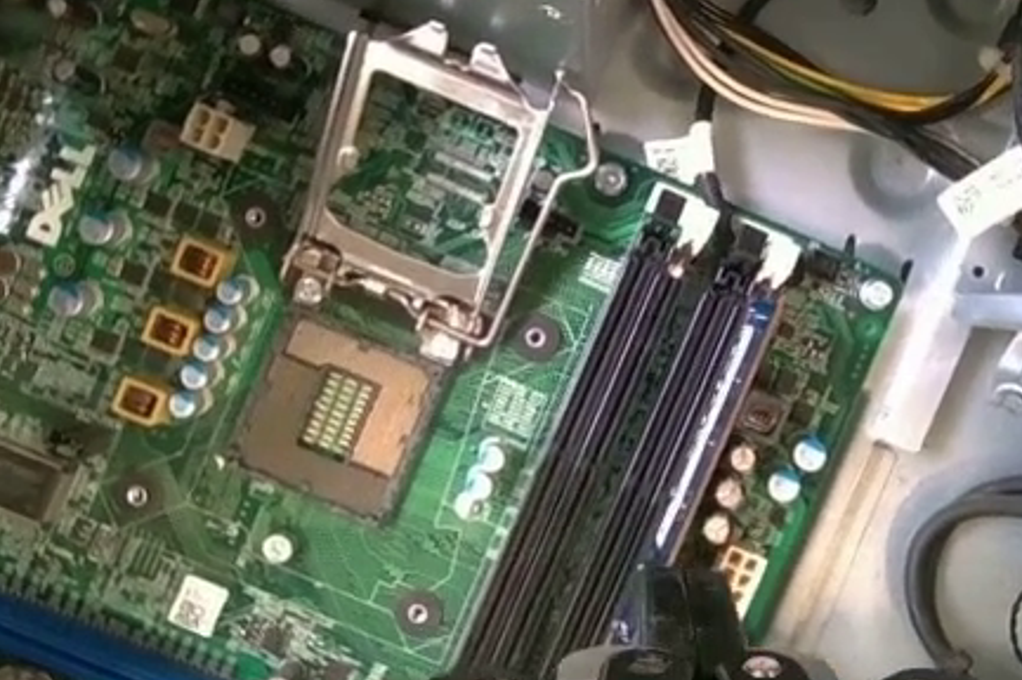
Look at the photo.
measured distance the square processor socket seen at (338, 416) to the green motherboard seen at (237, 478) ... 1.2 inches
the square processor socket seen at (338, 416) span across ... 1.6 inches
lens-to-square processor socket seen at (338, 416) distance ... 9.1 inches
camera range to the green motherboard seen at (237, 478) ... 9.1 inches
